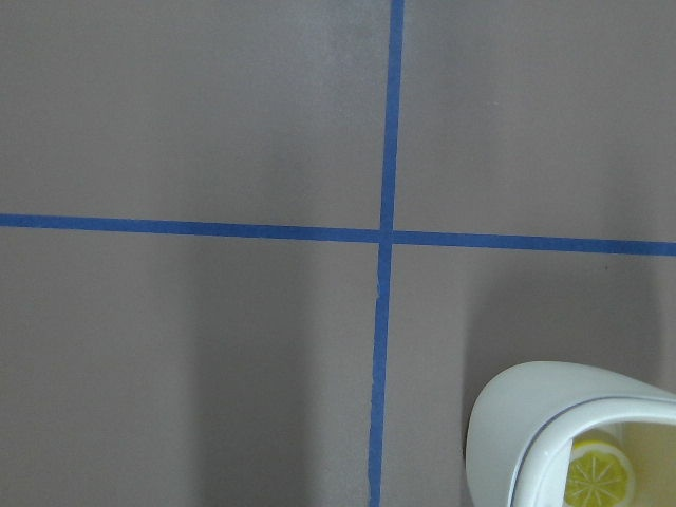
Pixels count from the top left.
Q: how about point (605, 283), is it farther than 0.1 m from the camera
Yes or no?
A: Yes.
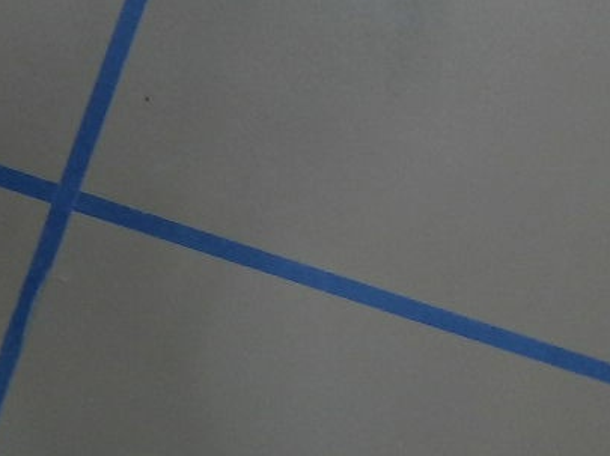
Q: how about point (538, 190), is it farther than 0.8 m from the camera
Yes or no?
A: No.
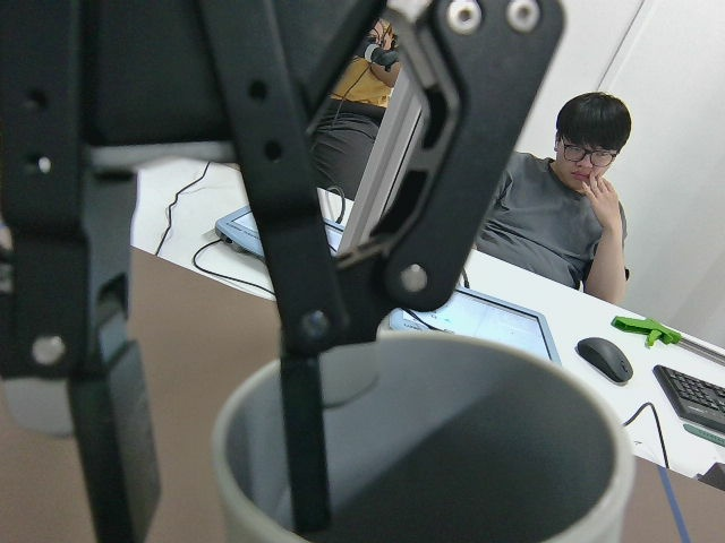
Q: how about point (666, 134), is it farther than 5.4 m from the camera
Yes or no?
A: No.
